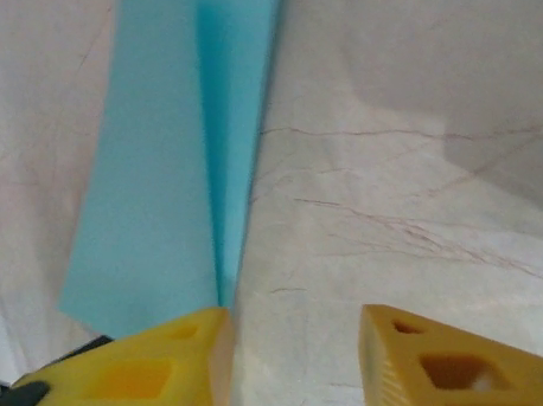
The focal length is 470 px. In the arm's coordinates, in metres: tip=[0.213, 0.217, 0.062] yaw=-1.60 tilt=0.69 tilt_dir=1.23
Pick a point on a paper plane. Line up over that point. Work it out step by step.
Paper plane: at (179, 191)
Where the gripper would land: (408, 240)
Error right in the image ≈ -0.086 m
Error up in the image ≈ 0.001 m
Image right, in the arm's axes = (cos(yaw), sin(yaw)) = (cos(-1.60), sin(-1.60)) = (-0.029, -1.000)
Image up, in the arm's axes = (-sin(yaw), cos(yaw)) = (1.000, -0.029)
Move = error right × image right + error up × image up = -0.086 × (-0.029, -1.000) + 0.001 × (1.000, -0.029) = (0.003, 0.086) m
Target = tip + move = (0.213, 0.217) + (0.003, 0.086) = (0.216, 0.303) m
Distance to move = √(0.003² + 0.086²) = 0.086 m
Already lined up (within 0.02 m)? 0.086 ≥ 0.02, so no
